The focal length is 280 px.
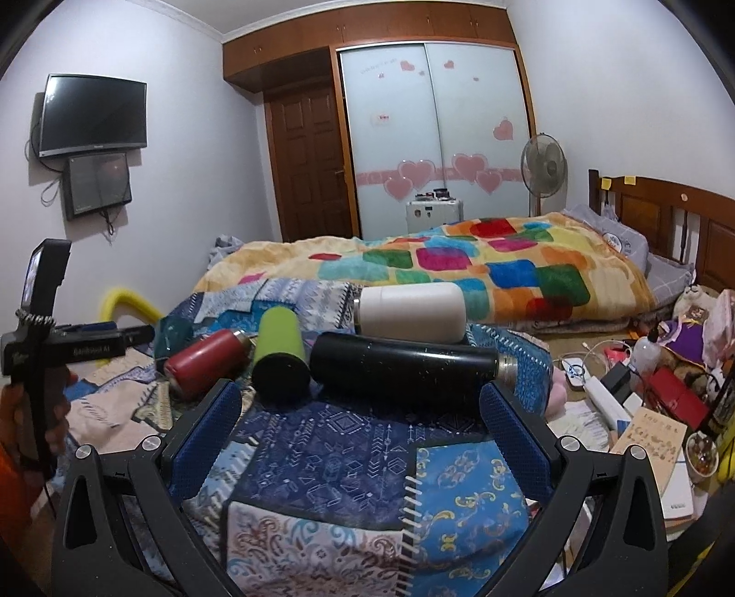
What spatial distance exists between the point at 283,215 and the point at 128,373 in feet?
8.613

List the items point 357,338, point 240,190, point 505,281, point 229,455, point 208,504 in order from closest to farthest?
point 208,504 → point 229,455 → point 357,338 → point 505,281 → point 240,190

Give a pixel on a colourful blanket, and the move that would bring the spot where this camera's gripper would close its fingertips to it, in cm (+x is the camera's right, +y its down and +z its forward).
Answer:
[483, 271], offset (34.4, -12.9, 60.7)

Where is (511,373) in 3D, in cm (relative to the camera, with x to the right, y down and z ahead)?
(13.1, 5.9, 21.6)

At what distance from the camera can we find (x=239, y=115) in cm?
211.7

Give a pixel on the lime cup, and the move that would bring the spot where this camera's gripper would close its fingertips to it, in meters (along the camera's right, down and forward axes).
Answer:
(278,363), offset (-0.084, 0.024, 0.151)

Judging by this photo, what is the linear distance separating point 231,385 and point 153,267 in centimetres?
166.3

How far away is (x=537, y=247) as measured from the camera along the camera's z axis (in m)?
0.780

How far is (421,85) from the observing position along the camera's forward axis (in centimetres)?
167.0

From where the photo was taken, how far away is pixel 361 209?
216.6cm

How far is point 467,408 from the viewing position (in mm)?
239

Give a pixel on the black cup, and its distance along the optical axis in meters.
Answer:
(400, 368), 0.254 meters

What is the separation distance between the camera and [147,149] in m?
1.138

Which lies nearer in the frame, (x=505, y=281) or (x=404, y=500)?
(x=404, y=500)

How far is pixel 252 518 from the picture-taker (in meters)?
0.160

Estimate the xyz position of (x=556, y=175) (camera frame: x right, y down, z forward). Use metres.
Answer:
(1.249, -0.819, 1.343)

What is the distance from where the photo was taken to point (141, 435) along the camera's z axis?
232mm

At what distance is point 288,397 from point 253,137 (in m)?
2.979

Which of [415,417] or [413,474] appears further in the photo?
[415,417]

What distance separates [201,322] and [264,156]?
8.400 feet
